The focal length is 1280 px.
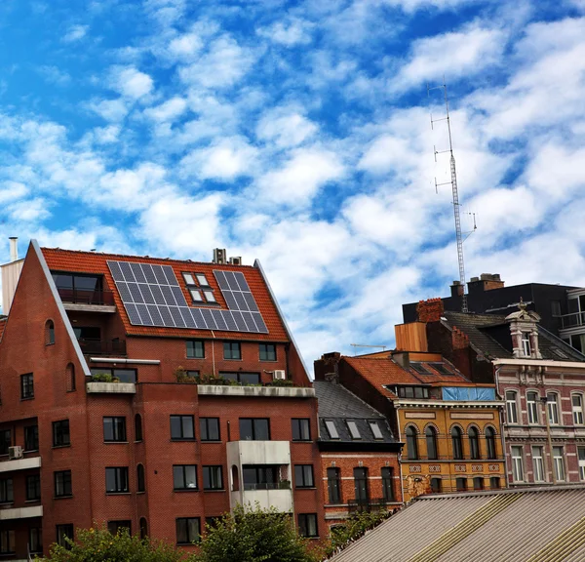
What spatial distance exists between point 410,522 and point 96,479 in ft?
109

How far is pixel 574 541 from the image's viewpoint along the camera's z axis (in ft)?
128

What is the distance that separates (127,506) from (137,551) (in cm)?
1212

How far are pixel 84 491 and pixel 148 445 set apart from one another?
15.3 ft

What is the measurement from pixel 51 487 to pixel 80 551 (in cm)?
1407

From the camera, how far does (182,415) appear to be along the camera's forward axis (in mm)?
79250

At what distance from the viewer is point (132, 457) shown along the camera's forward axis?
78.4m

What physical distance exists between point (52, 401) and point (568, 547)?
47227mm

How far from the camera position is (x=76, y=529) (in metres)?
75.8

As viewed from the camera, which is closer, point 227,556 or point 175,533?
point 227,556

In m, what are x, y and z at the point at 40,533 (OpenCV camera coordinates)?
(-15.68, 15.68, 79.75)

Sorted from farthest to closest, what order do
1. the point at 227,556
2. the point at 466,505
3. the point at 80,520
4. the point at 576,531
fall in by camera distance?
the point at 80,520 > the point at 227,556 > the point at 466,505 > the point at 576,531

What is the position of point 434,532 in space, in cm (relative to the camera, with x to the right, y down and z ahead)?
(502, 888, 4534)

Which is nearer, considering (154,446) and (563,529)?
(563,529)

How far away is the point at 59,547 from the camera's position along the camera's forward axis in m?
66.8

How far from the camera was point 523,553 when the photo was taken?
131 ft

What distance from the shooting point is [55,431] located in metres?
79.6

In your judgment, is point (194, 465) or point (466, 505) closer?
point (466, 505)

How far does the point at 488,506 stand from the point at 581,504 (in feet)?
15.1

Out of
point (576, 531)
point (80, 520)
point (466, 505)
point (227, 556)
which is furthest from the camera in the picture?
point (80, 520)

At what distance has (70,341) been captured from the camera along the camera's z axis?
79062 millimetres

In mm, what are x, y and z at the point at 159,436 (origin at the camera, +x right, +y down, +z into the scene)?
(-8092, 9456, 77938)

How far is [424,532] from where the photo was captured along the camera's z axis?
45.8 m
